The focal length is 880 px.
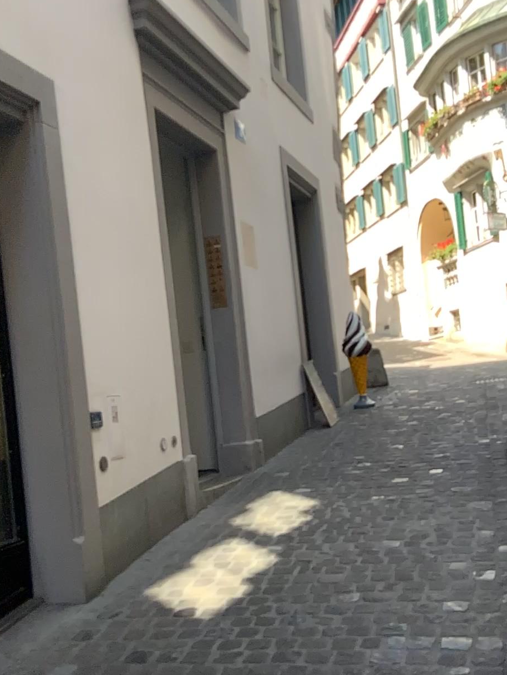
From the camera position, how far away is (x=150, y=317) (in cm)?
488

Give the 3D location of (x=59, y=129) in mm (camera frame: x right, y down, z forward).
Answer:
(-871, -930, 4058)

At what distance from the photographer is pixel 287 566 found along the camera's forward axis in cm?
388

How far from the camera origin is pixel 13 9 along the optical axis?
3.80 metres

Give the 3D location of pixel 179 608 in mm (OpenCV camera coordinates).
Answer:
(-294, 1077, 3505)

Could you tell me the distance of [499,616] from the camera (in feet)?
9.93

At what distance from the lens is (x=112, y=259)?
451 cm

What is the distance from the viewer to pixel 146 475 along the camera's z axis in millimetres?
4592

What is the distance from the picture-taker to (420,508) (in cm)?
456

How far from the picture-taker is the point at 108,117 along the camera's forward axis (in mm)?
4631

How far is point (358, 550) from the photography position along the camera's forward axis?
4002 mm
